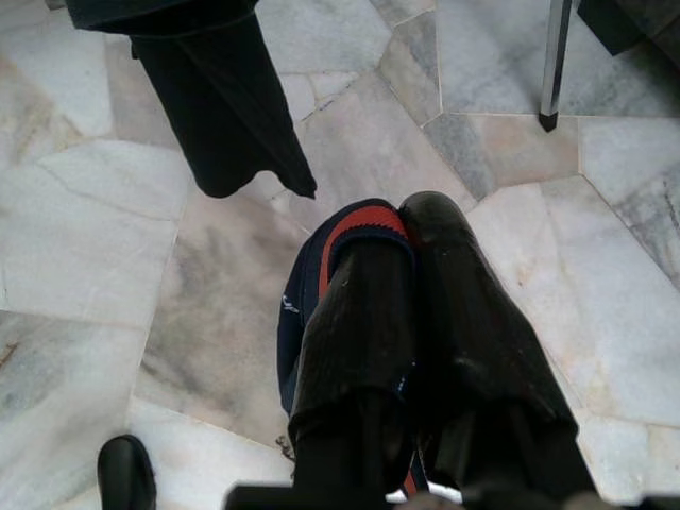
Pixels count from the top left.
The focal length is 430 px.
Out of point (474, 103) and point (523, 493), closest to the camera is point (523, 493).
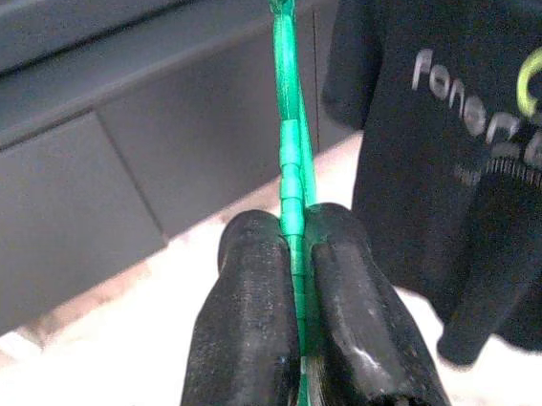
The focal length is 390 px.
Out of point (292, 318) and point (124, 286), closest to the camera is point (292, 318).
